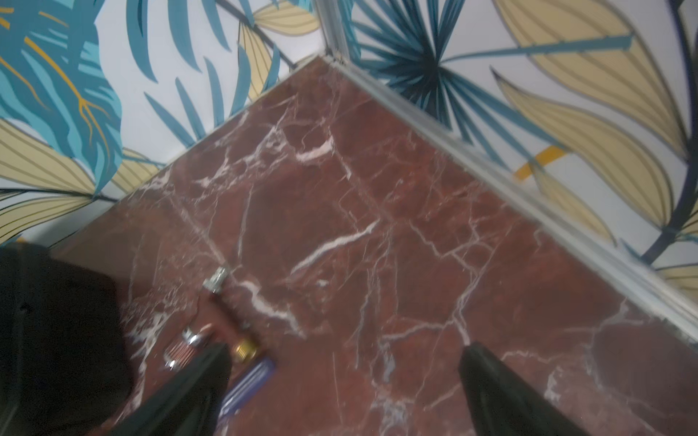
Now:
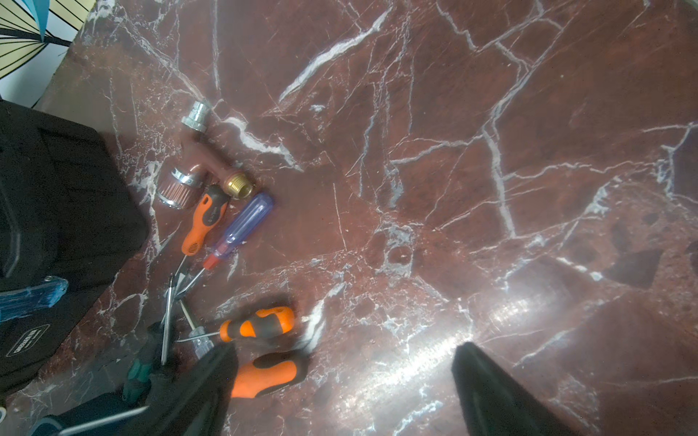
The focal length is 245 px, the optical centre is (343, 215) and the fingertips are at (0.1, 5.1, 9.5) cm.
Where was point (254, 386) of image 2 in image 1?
out of view
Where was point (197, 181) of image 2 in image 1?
[203, 340]
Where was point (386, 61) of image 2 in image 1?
[376, 255]
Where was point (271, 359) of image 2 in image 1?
out of view
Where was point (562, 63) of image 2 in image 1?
[498, 273]
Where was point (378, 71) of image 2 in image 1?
[371, 261]
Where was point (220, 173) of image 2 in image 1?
[230, 335]
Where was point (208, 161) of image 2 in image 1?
[219, 322]
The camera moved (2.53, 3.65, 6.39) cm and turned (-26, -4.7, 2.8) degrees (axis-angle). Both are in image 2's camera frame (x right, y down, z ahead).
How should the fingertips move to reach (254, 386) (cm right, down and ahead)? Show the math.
In image 1: out of view, so can't triangulate
Depth by eye ≈ 22.1 cm
Right of the camera ≈ -8.0 cm
Down from the camera ≈ 14.4 cm
From the fingertips = (right, down, depth) − fingertips = (-8.0, 14.4, 22.1) − (0.1, 5.1, 9.5) = (-8.1, 9.3, 12.6) cm
If I closed now, would that point be between the fingertips? no
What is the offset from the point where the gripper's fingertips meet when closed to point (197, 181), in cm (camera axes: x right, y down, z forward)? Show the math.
In image 1: (203, 340)
Lens distortion: small
Without the rotation = (203, 340) rotated by (26, 4.7, -2.8) degrees = (245, 222)
Parallax in x = 245 − 197 = 48 px
Pixels from centre = 245 − 343 = -98 px
Depth = (focal length × move right − pixels from centre × move ahead) / parallax = (245 × 2.53 − (-98) × 6.39) / 48 = (619.85 − (-626.22)) / 48 = 1246.07 / 48 = 26.0 cm
Right of the camera ≈ -15.5 cm
Down from the camera ≈ -3.4 cm
From the fingertips = (right, down, depth) − fingertips = (-15.5, -3.4, 26.0) − (0.1, 5.1, 9.5) = (-15.6, -8.5, 16.5) cm
If I closed now, would that point be between the fingertips? no
